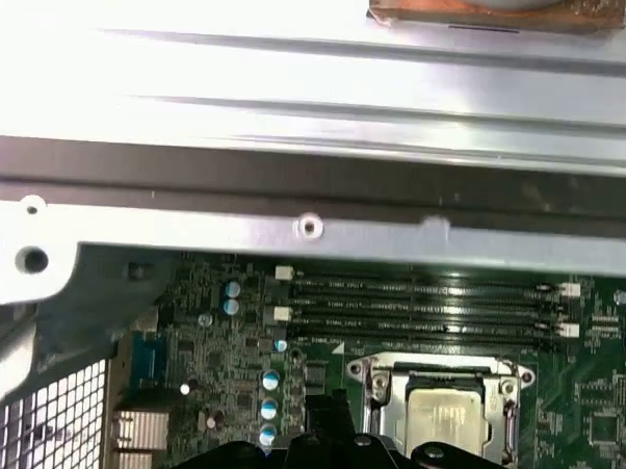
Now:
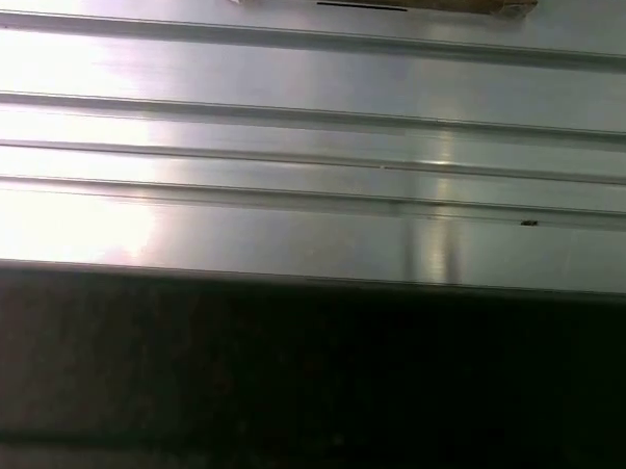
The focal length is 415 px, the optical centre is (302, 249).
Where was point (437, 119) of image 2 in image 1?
[536, 119]
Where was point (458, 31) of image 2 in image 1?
[554, 49]
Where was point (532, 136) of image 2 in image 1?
[611, 133]
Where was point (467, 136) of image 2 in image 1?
[559, 133]
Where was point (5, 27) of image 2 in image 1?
[198, 43]
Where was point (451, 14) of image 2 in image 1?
[550, 34]
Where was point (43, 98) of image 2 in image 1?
[228, 99]
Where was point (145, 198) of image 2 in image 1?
hidden
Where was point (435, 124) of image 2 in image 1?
[534, 123]
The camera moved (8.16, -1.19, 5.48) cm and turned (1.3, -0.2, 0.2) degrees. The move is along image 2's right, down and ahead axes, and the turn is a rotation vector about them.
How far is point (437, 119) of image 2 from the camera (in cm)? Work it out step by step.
Same point in image 1: (536, 119)
Lens distortion: small
Corrected for the turn = (536, 119) rotated by (-1.3, 0.2, -0.2) degrees = (536, 128)
Disparity in x = 536 − 437 = 99 px
Pixels from centre = 536 − 302 = 234 px
Depth = (focal length × move right − pixels from centre × move ahead) ÷ disparity = (415 × 8.16 − 234 × 5.48) ÷ 99 = (3386.4 − 1282.32) ÷ 99 = 2104.08 ÷ 99 = 21.3 cm
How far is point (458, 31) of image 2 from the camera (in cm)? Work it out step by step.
Same point in image 1: (554, 49)
Lens distortion: small
Corrected for the turn = (554, 49) rotated by (-1.3, 0.2, -0.2) degrees = (553, 59)
Disparity in x = 553 − 458 = 95 px
Pixels from centre = 553 − 302 = 251 px
Depth = (focal length × move right − pixels from centre × move ahead) ÷ disparity = (415 × 8.16 − 251 × 5.48) ÷ 95 = (3386.4 − 1375.48) ÷ 95 = 2010.92 ÷ 95 = 21.2 cm
